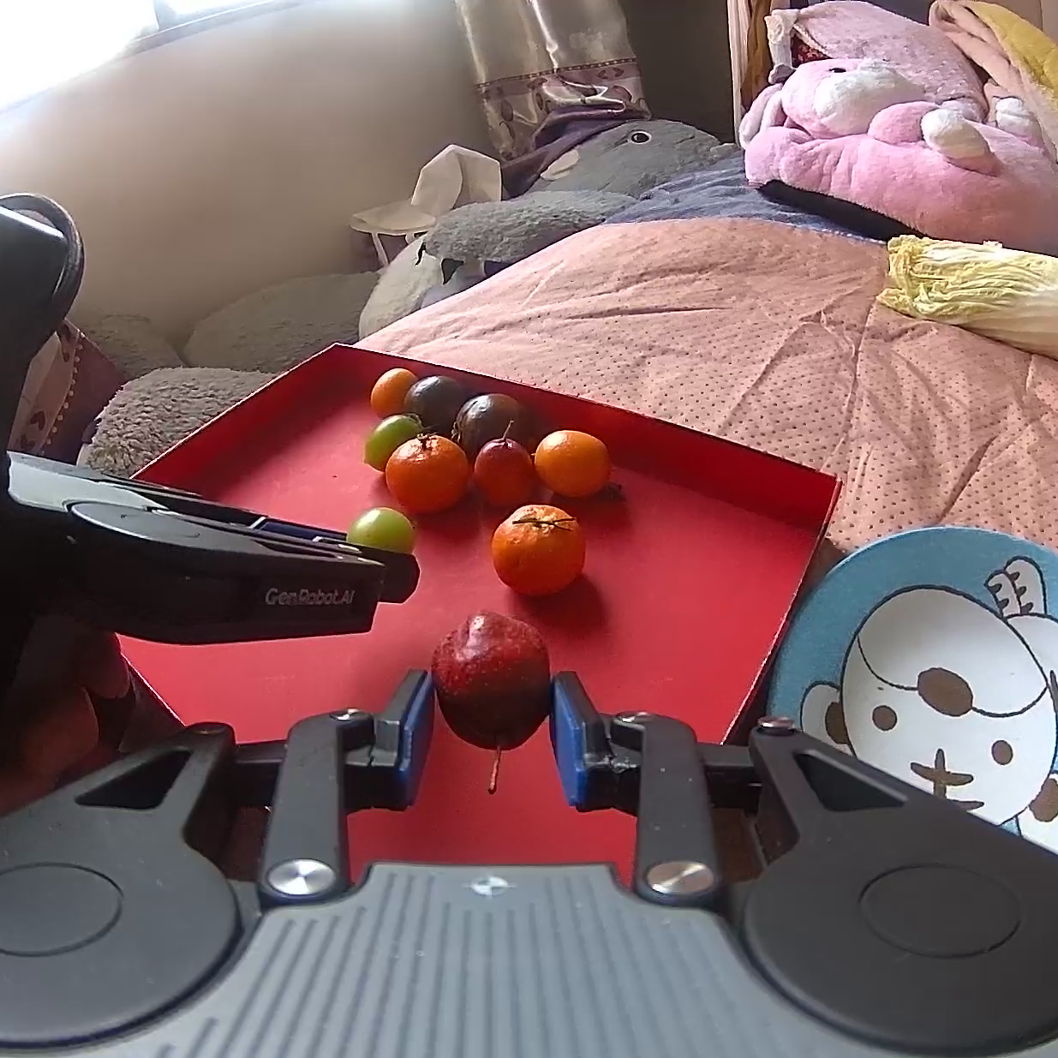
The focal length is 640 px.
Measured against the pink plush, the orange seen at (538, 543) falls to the left in the image.
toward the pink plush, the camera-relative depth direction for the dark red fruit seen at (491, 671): farther
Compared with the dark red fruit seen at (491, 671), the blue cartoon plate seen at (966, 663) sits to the right in the photo.
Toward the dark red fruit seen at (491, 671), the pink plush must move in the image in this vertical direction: down.
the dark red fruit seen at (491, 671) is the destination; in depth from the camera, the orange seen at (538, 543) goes closer
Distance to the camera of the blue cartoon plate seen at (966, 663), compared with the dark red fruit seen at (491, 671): farther.
